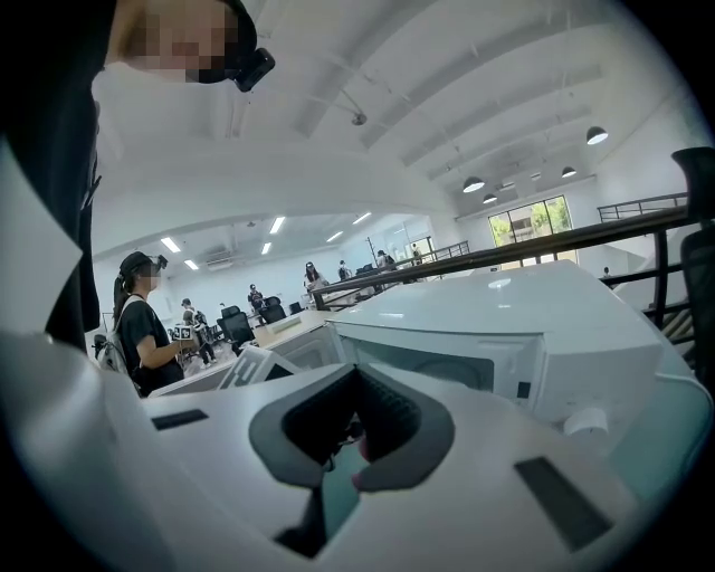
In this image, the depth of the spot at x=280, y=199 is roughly 215.9 cm.
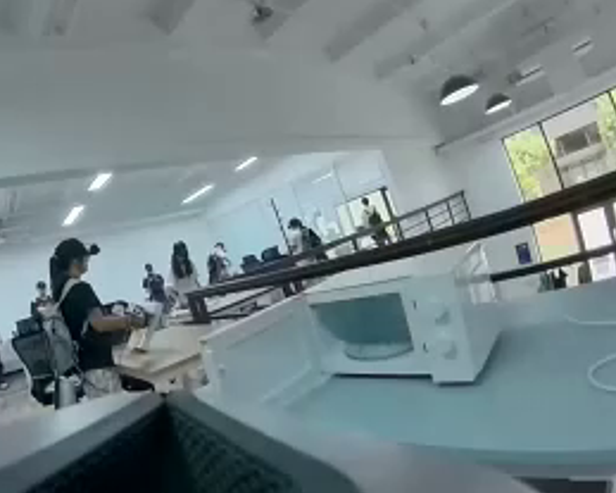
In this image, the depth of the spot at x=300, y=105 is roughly 462.4 cm.
